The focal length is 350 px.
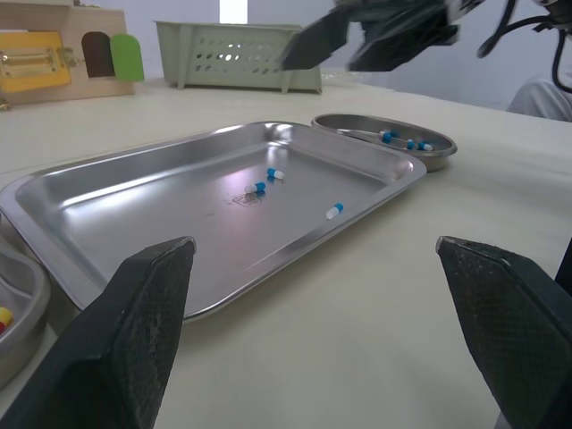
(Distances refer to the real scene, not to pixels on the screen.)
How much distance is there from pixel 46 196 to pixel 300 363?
223 mm

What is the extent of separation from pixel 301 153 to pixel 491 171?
0.210 meters

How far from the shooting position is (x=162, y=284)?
3.00 inches

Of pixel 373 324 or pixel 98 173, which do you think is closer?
pixel 373 324

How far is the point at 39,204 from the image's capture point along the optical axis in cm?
24.8

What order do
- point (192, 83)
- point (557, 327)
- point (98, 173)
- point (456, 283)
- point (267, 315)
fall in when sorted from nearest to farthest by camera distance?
point (557, 327) → point (456, 283) → point (267, 315) → point (98, 173) → point (192, 83)

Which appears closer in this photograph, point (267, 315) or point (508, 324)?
point (508, 324)

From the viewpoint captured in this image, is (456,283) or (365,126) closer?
(456,283)

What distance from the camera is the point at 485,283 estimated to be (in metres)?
0.080

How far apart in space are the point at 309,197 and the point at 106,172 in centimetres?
16.9

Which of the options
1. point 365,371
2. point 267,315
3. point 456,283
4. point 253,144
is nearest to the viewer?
point 456,283

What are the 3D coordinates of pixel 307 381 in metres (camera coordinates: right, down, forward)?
(0.008, 0.070, 0.147)

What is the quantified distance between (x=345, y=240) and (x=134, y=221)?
15.0cm

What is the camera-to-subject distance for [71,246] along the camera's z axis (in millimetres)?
219

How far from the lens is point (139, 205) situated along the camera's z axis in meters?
0.271

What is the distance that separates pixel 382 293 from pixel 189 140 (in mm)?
240

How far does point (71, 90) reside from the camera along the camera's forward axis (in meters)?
0.543

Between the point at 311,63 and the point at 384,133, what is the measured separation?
22.5 centimetres

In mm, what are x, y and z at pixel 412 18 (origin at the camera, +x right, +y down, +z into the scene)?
(82, -130, 228)

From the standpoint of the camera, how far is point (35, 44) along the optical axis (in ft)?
1.552

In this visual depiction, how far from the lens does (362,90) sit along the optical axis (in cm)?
75.9

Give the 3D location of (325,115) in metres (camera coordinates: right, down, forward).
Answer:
(0.050, -0.132, 0.463)

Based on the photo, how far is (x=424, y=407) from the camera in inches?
5.34
